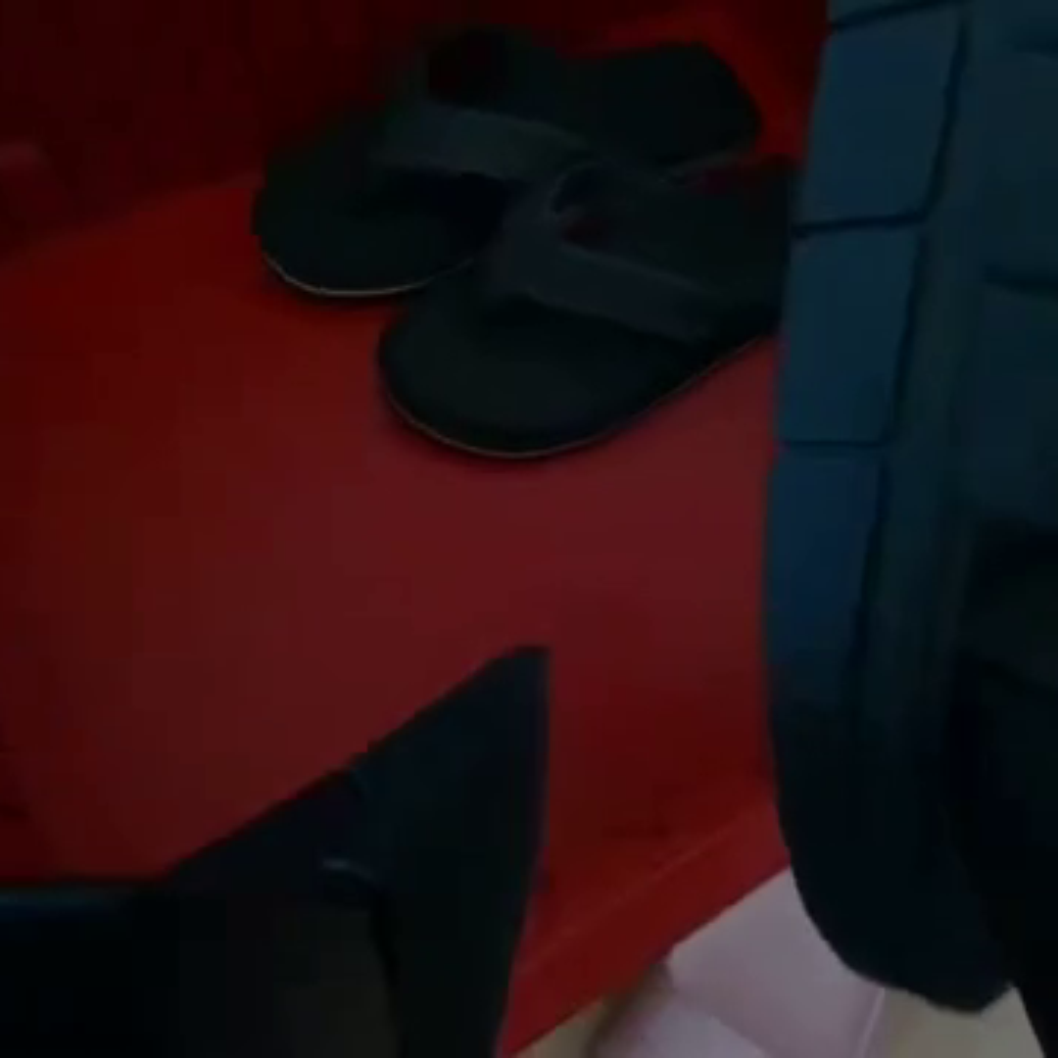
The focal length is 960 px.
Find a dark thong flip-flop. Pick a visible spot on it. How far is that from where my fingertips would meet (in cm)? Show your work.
Where the fingertips would meet: at (744, 704), depth ≈ 11.0 cm
Dark thong flip-flop: at (621, 292), depth ≈ 45.8 cm
Forward = object depth - fingertip depth = 45.8 - 11.0 = 34.8 cm
Right of the fingertips ≈ -2.7 cm
Down from the fingertips ≈ -13.7 cm
Total distance = √(forward² + right² + down²) = √(34.8² + (-2.7)² + (-13.7)²) = 37.5 cm
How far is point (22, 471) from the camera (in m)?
0.441
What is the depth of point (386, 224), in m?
0.480
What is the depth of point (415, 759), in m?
0.076
